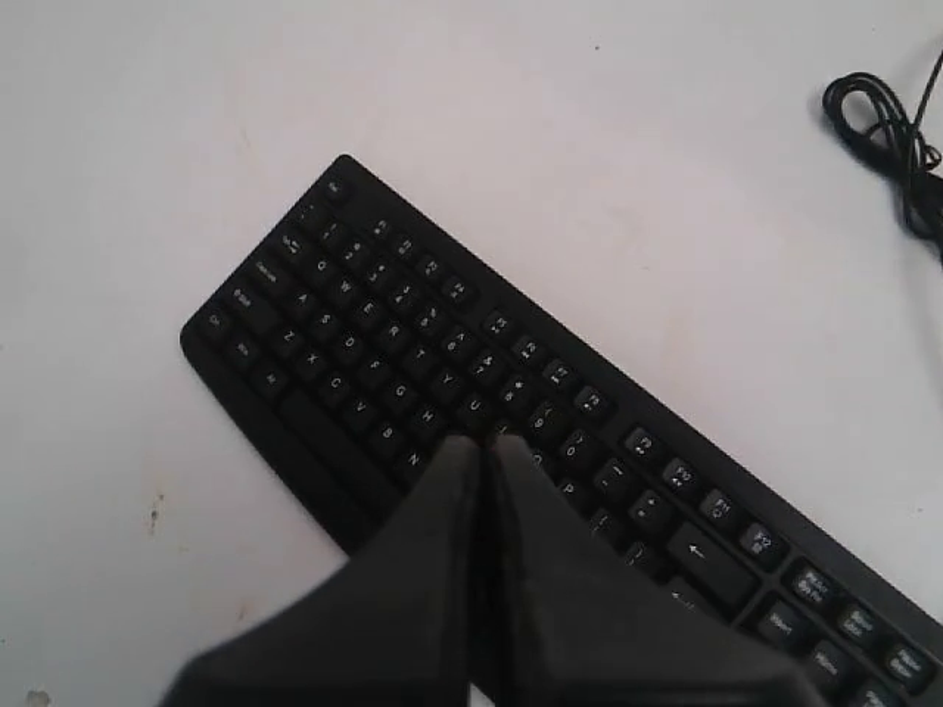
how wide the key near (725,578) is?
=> 1.6 centimetres
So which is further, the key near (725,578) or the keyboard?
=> the keyboard
